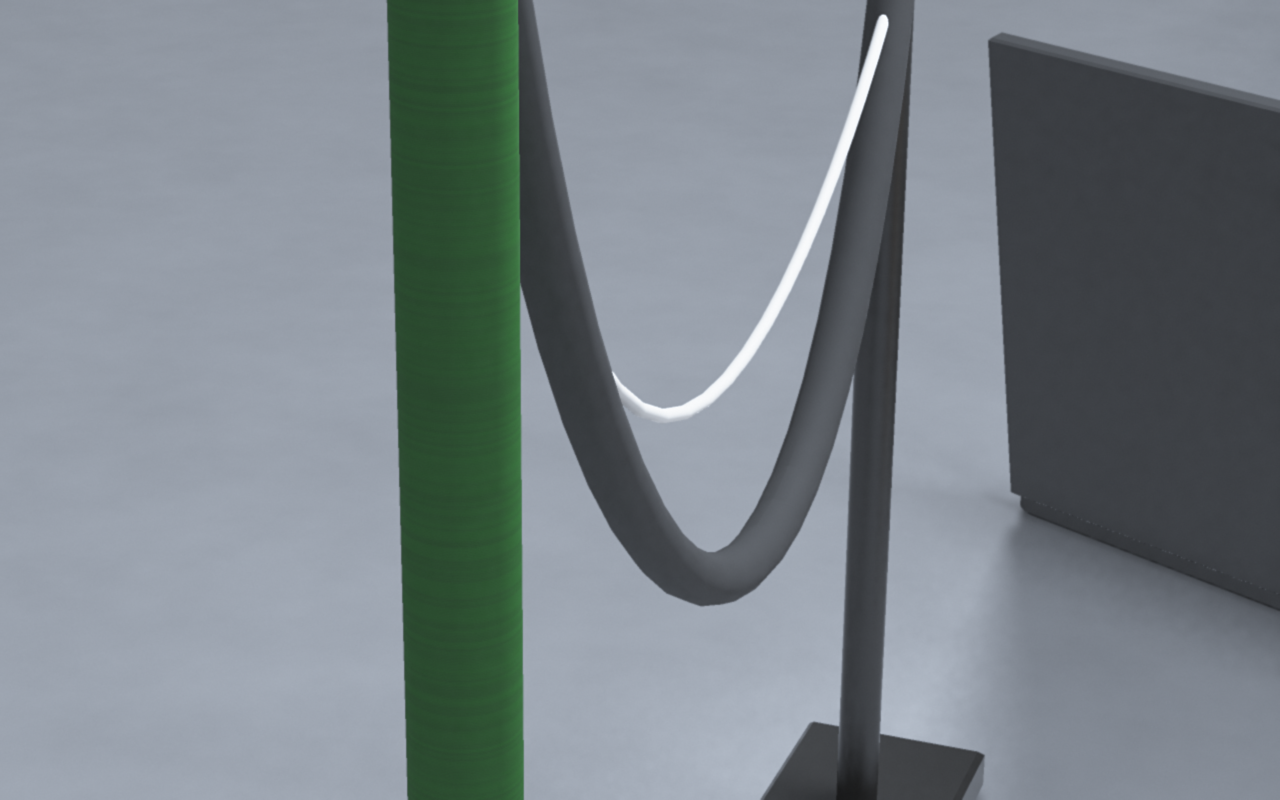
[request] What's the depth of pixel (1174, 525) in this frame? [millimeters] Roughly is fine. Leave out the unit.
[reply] 1075
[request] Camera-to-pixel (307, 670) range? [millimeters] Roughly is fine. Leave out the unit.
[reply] 1005
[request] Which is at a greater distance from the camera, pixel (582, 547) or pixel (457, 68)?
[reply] pixel (582, 547)
